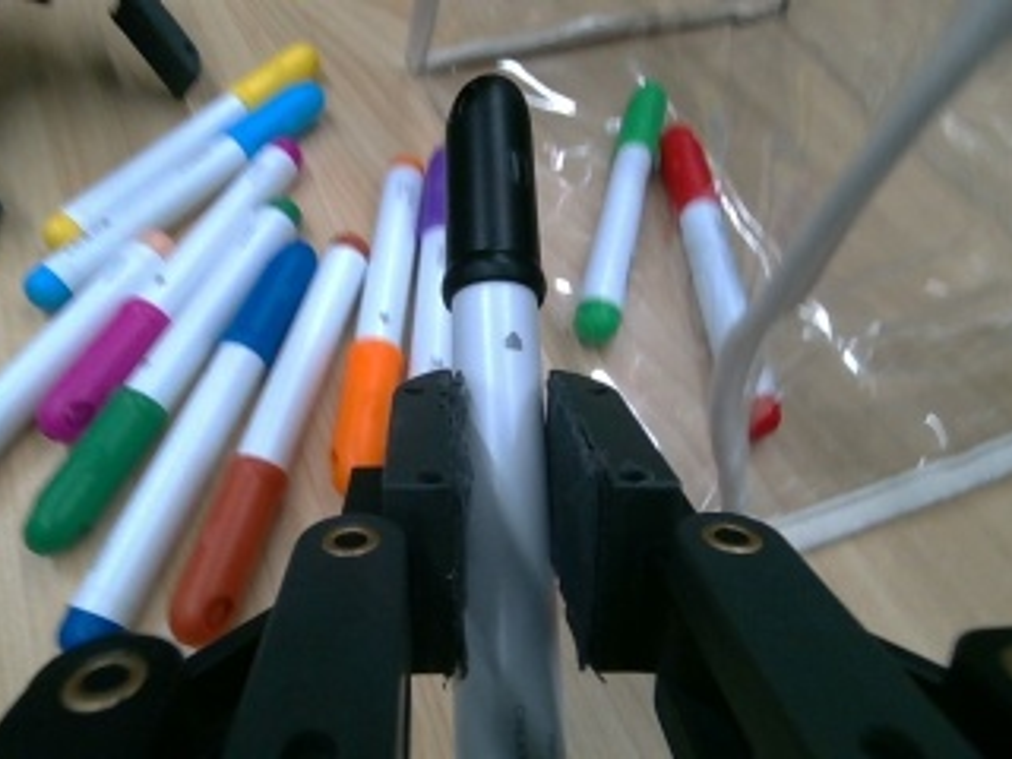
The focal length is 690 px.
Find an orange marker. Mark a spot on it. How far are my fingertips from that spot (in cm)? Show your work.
Where the fingertips would meet: at (499, 420), depth ≈ 11.2 cm
Orange marker: at (210, 586), depth ≈ 16.7 cm
Forward = object depth - fingertip depth = 16.7 - 11.2 = 5.5 cm
Right of the fingertips ≈ -6.6 cm
Down from the fingertips ≈ 4.4 cm
Total distance = sqrt(forward^2 + right^2 + down^2) = sqrt(5.5^2 + (-6.6)^2 + 4.4^2) = 9.7 cm
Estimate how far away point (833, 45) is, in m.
0.331
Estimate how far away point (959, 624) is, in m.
0.181
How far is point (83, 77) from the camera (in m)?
0.293
